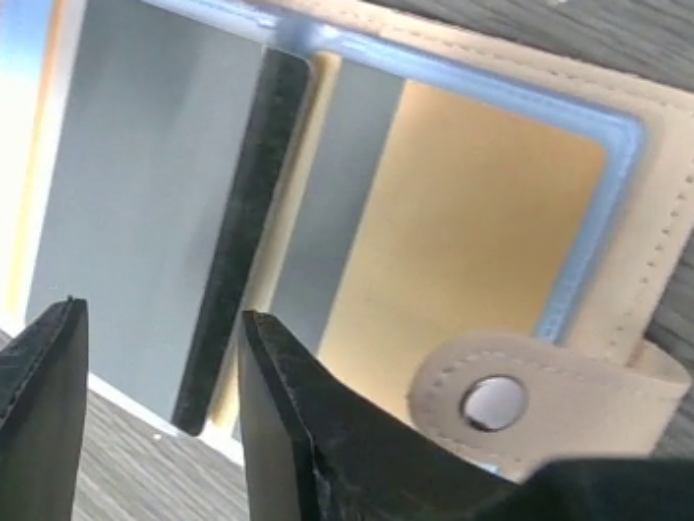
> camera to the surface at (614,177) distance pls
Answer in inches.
6 inches
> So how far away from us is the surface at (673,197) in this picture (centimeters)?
15 centimeters
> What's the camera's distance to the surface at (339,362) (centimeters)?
17 centimeters
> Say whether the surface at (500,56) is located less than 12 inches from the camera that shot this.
yes
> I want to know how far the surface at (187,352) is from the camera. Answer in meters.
0.18 meters
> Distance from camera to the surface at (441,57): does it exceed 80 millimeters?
yes
